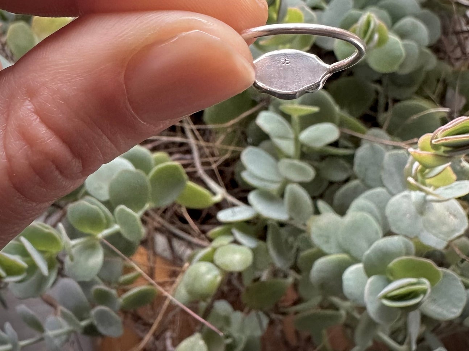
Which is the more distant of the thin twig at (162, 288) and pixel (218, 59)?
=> the thin twig at (162, 288)
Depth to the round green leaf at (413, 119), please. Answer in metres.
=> 0.206 metres
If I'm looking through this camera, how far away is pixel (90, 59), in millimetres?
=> 160 millimetres
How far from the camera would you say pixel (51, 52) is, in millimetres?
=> 162 millimetres
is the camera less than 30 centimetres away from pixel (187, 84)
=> yes
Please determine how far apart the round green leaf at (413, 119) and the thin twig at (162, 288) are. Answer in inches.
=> 3.2 inches
